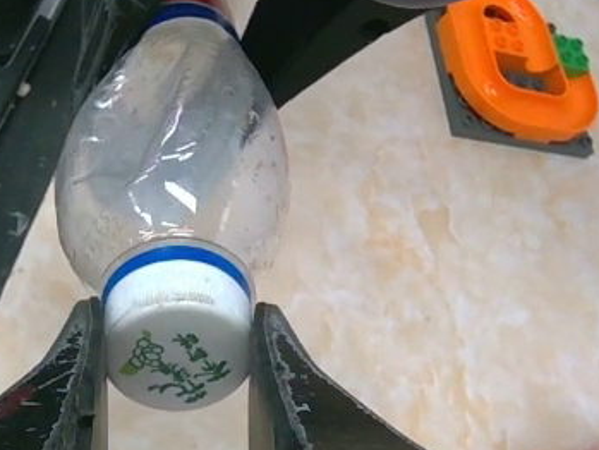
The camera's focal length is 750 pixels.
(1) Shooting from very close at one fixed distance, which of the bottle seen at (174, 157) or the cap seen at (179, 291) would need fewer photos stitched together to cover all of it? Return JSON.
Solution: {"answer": "the cap"}
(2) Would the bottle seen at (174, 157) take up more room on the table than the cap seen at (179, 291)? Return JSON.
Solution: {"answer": "yes"}
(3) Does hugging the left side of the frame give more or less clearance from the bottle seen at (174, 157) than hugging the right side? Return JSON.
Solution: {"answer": "less"}
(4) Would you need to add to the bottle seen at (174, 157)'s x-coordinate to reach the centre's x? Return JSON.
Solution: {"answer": "yes"}
